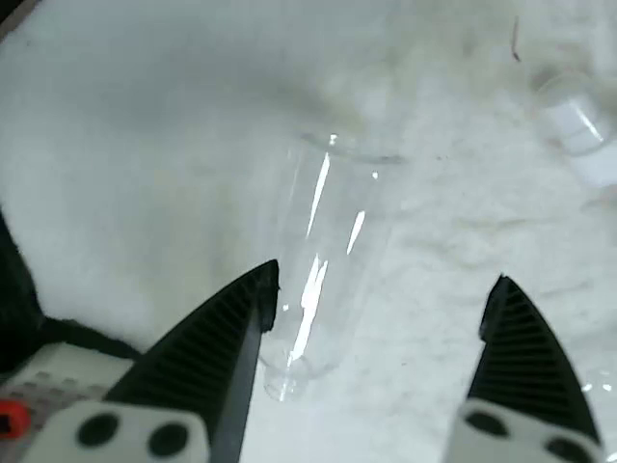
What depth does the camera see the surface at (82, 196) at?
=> The camera is 6.9 inches from the surface at (82, 196).
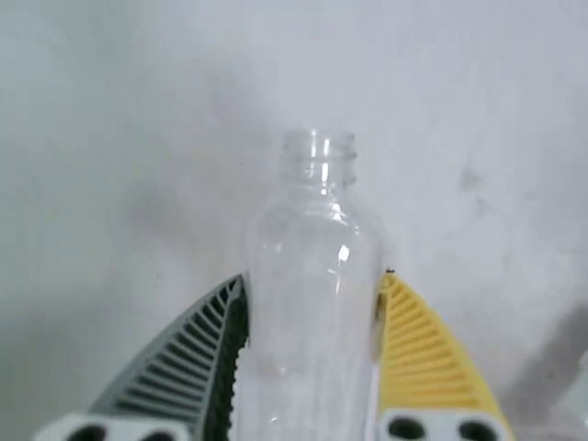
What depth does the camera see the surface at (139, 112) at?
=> The camera is 7.7 inches from the surface at (139, 112).
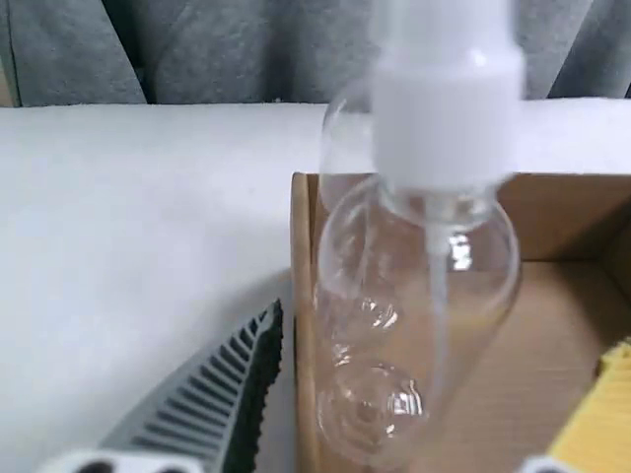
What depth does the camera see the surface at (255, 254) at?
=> The camera is 8.5 inches from the surface at (255, 254).
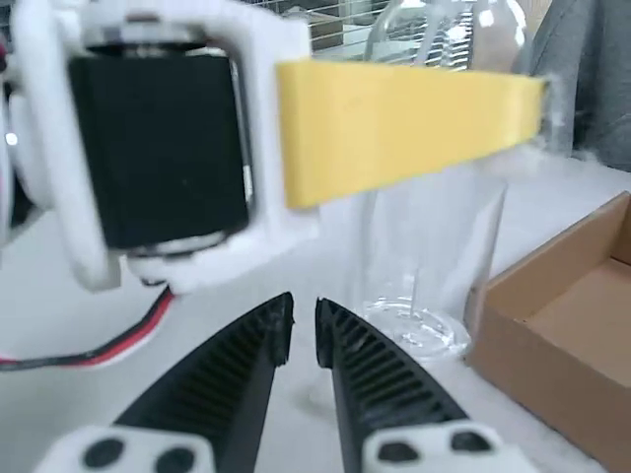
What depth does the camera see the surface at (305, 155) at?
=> The camera is 2.8 inches from the surface at (305, 155).
